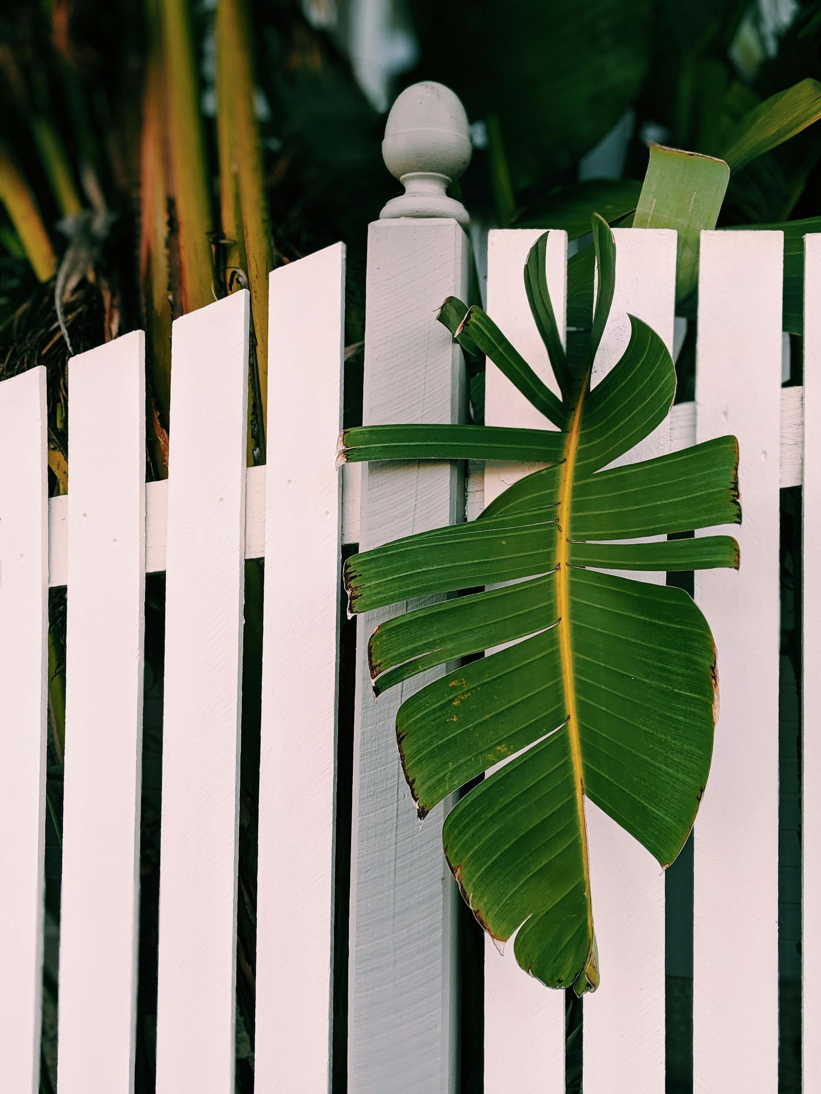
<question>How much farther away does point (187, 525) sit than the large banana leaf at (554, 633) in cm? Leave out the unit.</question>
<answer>14.7</answer>
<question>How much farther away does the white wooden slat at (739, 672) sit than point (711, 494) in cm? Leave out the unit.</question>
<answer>12.2</answer>
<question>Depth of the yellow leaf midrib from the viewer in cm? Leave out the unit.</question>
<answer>82.0</answer>
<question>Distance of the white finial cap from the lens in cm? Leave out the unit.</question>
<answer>94.2</answer>
